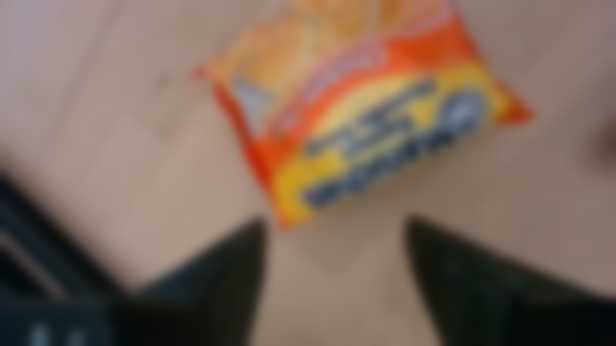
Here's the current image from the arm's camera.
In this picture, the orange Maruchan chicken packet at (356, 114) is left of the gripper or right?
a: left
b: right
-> b
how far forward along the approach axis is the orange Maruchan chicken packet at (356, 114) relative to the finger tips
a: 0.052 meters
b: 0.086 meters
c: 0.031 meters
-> a
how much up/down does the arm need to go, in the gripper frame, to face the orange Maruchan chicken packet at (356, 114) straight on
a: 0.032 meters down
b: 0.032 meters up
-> b
